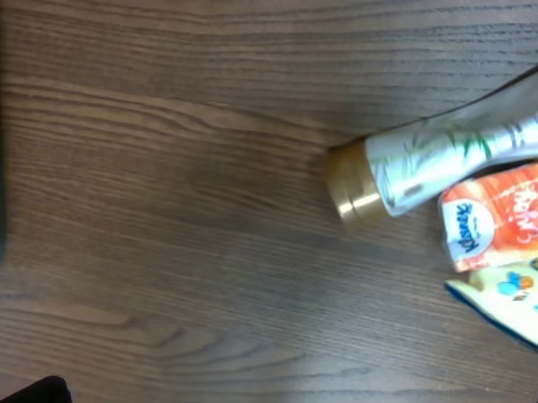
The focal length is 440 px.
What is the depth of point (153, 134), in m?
0.291
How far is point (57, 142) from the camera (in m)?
0.303
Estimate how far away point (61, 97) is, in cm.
29.2
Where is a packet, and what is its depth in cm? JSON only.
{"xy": [519, 211], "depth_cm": 23.4}
